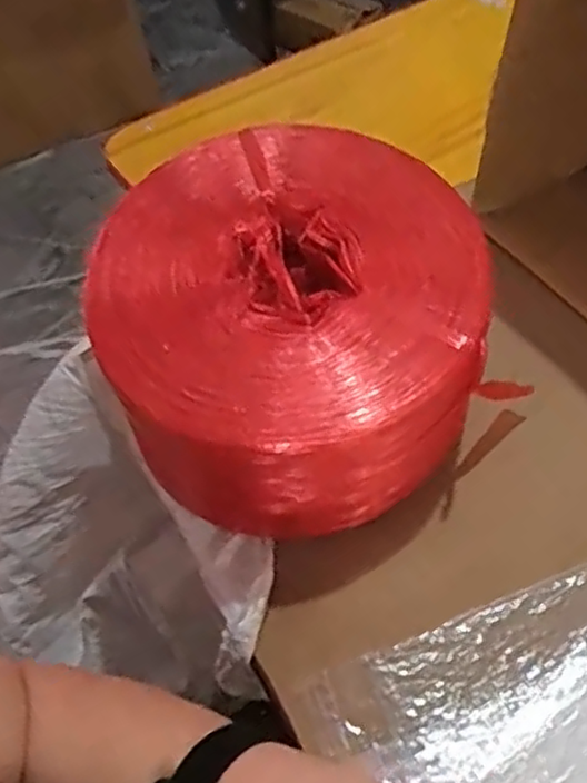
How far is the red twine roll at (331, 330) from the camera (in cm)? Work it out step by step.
Edge pixels: (211, 138), (389, 509)
Real size ≈ 28.8 cm
Size in pixels = √((389 - 211)² + (509 - 138)²) = 411 px
Focal length ≈ 750 px
Depth = focal length · real size / size in pixels = 750 · 28.8 / 411 = 52.6 cm
